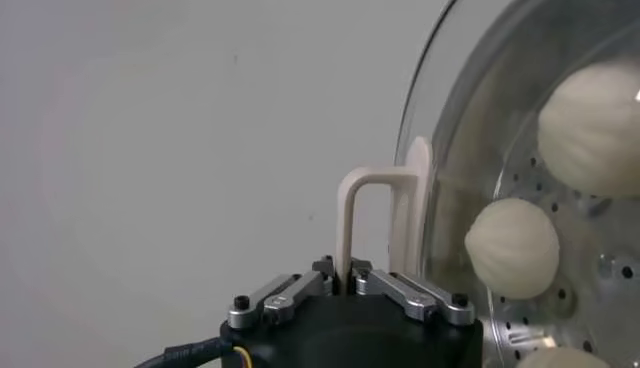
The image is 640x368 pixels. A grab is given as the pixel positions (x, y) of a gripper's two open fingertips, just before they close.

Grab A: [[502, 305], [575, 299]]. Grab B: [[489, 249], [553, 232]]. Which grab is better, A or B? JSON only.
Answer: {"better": "B", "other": "slips"}

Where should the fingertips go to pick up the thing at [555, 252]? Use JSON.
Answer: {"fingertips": [[515, 190], [515, 308]]}

